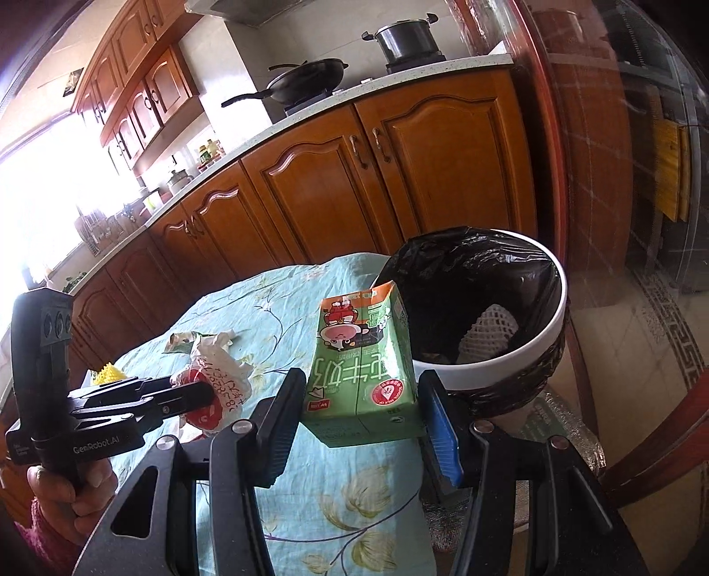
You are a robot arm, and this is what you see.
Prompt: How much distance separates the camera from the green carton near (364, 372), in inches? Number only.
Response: 4.6

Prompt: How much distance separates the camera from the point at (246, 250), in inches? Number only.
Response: 44.0

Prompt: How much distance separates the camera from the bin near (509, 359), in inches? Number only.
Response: 6.6

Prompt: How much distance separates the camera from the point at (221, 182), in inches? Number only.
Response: 35.6

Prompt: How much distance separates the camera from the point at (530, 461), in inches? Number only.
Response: 2.4

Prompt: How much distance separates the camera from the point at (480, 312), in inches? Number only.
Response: 13.2

